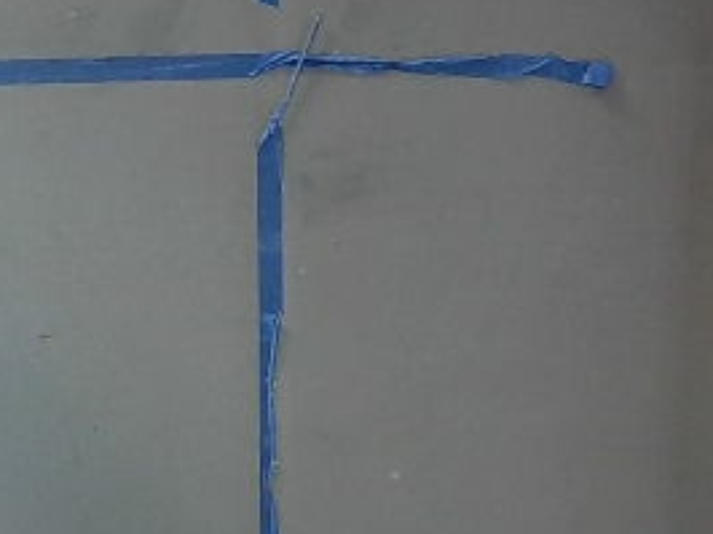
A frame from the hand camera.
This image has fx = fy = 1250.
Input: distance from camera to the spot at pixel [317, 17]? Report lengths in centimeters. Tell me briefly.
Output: 48.5 centimetres or so.
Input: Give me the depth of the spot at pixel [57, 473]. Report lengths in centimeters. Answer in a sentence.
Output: The camera is 51.0 centimetres from the spot at pixel [57, 473].
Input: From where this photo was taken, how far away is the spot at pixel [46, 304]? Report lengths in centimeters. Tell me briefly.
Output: Depth: 49.5 centimetres.
